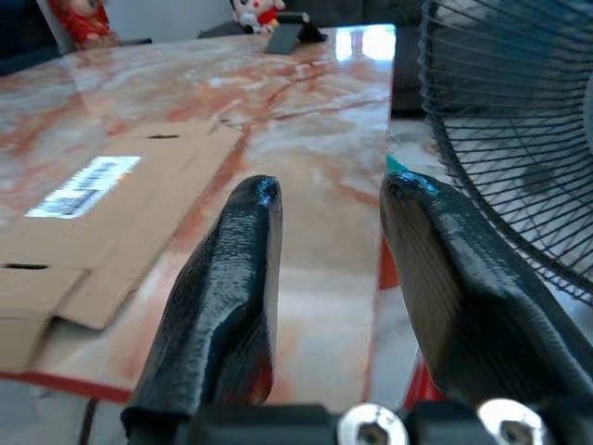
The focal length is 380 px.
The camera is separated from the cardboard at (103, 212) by 0.279 m.
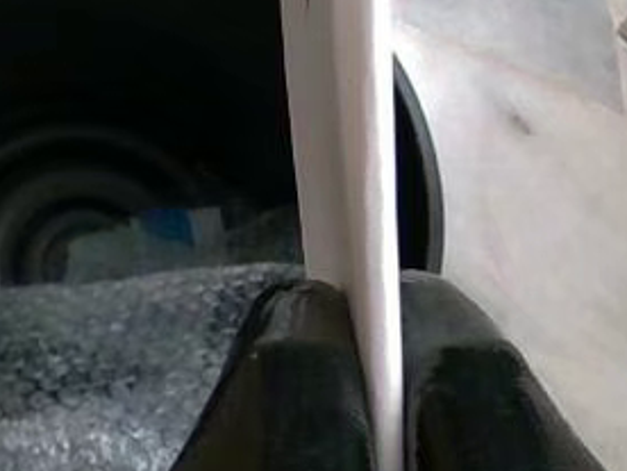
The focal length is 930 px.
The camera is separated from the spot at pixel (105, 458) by 0.377 m.
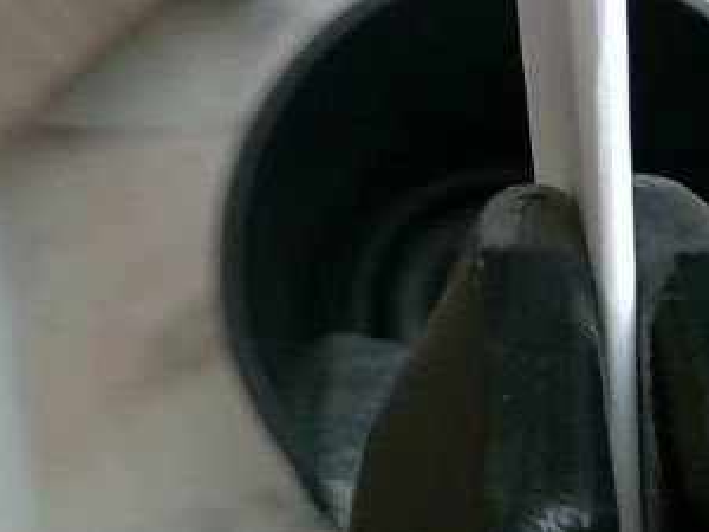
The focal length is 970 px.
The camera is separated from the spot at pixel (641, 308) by 0.070 m.
